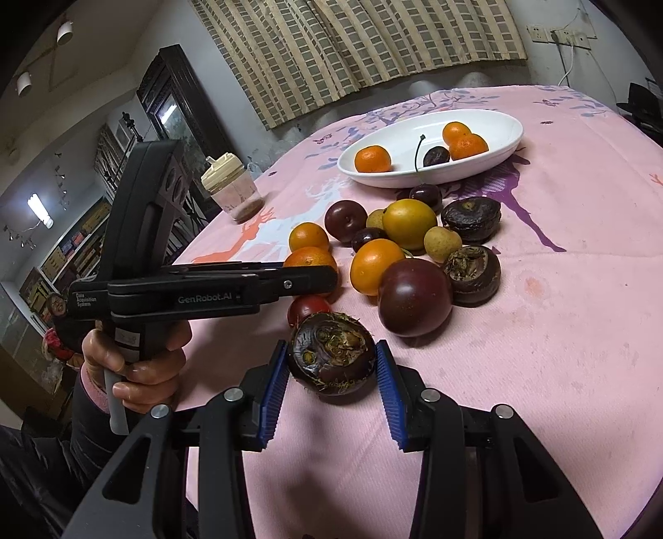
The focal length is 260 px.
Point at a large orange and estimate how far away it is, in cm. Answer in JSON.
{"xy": [371, 261], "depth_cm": 15.1}
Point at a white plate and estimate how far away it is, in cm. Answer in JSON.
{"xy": [500, 129], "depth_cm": 24.6}
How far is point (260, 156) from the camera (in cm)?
155.5
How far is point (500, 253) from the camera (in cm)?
14.5
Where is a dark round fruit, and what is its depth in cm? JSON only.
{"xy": [332, 356], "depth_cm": 10.6}
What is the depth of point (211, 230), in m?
0.493
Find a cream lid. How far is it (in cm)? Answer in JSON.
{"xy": [226, 167], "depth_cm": 37.6}
